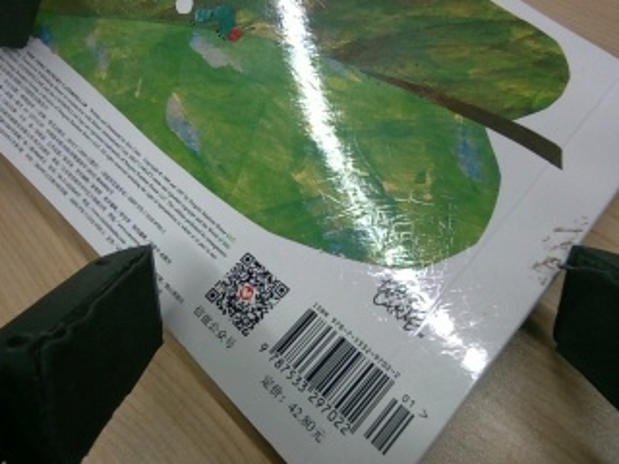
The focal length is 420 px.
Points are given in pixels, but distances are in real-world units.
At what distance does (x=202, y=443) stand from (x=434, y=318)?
0.059 meters

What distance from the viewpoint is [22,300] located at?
117 mm

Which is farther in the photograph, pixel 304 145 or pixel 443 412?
pixel 304 145

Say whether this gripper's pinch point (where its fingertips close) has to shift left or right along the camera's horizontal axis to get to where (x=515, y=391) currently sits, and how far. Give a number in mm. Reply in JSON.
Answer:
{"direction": "right", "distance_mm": 34}

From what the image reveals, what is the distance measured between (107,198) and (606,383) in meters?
0.108

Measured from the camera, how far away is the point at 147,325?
0.078m

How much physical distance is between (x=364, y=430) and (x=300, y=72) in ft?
0.269

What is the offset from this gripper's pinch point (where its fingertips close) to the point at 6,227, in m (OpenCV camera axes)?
(-0.105, -0.010, 0.019)

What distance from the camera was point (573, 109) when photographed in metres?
0.099

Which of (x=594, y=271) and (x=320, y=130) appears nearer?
(x=594, y=271)

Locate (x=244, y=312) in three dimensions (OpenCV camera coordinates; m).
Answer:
(-0.013, 0.016, 0.085)

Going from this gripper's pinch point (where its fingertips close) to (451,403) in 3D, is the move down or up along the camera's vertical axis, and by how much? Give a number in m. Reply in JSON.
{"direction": "down", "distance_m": 0.022}

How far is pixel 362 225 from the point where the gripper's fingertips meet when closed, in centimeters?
2.6

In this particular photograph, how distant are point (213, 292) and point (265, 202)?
2.3cm

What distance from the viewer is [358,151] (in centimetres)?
9.5

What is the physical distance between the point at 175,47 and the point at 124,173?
0.120 ft

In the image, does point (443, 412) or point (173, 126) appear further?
point (173, 126)

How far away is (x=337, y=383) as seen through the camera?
3.04 inches

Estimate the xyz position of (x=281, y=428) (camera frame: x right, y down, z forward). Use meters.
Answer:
(-0.006, 0.039, 0.083)

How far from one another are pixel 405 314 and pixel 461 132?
0.044m

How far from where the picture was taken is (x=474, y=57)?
4.05 inches

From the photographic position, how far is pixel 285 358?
0.263ft

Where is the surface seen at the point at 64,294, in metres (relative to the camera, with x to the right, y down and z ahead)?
(-0.038, 0.010, 0.066)

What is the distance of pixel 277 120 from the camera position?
10.0cm

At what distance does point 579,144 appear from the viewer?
3.60 inches
